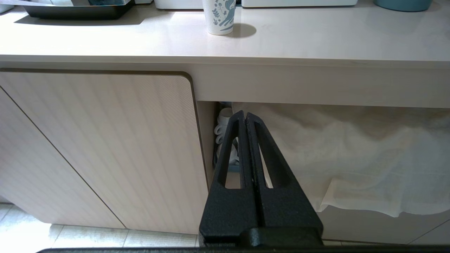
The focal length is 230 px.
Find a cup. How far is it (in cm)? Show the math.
Location: (216, 18)
Edge pixels: (205, 17), (233, 17)
Span in pixels = 233 - 205 = 28 px
Real span: about 5.5 cm
Distance = focal length * real span / span in pixels = 230 * 5.5 / 28 = 45.2 cm
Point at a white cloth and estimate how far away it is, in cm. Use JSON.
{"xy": [366, 153], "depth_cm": 68.8}
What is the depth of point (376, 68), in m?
0.40
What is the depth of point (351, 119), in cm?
68.1
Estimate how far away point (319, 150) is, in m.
0.71
